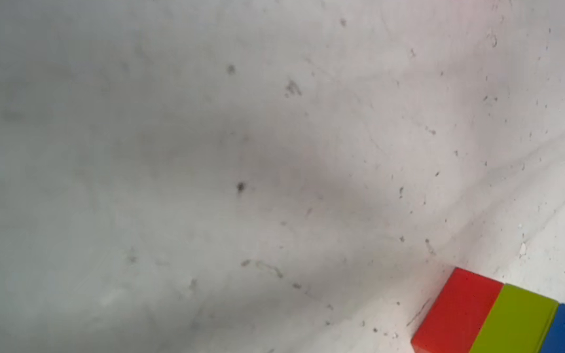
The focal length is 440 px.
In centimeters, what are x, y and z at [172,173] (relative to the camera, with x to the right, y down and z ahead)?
(-1.5, 0.0, 7.6)

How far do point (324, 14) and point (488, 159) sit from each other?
0.091 metres

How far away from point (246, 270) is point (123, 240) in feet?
0.075

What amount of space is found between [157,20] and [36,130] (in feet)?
0.065

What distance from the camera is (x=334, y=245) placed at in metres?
0.103

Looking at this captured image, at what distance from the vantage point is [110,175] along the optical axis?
0.071m

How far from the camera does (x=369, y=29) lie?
97 millimetres

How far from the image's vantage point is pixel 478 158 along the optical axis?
0.142 meters

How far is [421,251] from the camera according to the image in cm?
12.9

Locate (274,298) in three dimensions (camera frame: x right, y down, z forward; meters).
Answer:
(-0.001, 0.024, 0.094)

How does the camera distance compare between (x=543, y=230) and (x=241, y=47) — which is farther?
(x=543, y=230)

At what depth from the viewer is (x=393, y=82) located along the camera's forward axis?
0.345ft

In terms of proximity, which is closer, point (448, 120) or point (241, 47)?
point (241, 47)

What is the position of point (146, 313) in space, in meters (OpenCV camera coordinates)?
(-0.020, 0.020, 0.078)

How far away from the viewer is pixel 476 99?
133mm

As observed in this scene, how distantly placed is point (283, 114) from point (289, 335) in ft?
0.148

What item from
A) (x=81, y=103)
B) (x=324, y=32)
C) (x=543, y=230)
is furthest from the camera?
(x=543, y=230)

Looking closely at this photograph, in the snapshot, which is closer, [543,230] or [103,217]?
[103,217]

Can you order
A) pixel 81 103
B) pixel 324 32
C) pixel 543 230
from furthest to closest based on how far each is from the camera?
pixel 543 230 → pixel 324 32 → pixel 81 103

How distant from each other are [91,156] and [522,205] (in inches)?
6.69

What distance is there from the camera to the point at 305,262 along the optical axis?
98mm

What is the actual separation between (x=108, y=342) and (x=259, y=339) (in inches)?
1.12

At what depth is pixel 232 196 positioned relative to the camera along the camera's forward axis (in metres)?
0.084
